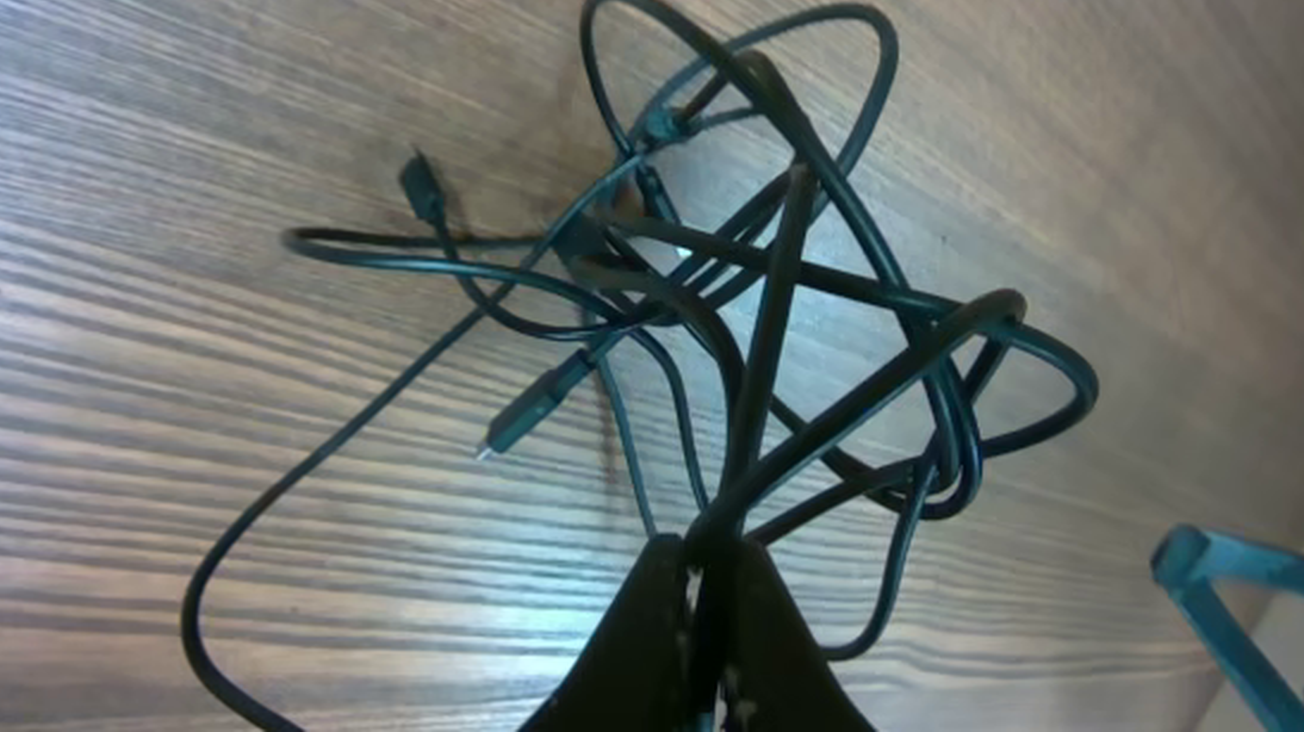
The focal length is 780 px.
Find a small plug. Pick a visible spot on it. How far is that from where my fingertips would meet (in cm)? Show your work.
Where the fingertips would meet: pixel (704, 578), depth: about 9.5 cm
Small plug: pixel (554, 385), depth: about 27.5 cm
Forward = object depth - fingertip depth = 27.5 - 9.5 = 18.0 cm
Right of the fingertips: about -5.5 cm
Down from the fingertips: about -0.5 cm
Straight-line distance = sqrt(forward^2 + right^2 + down^2) = sqrt(18.0^2 + (-5.5)^2 + (-0.5)^2) = 18.8 cm
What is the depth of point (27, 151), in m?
0.18
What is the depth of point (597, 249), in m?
0.26
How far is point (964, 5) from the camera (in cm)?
31.3
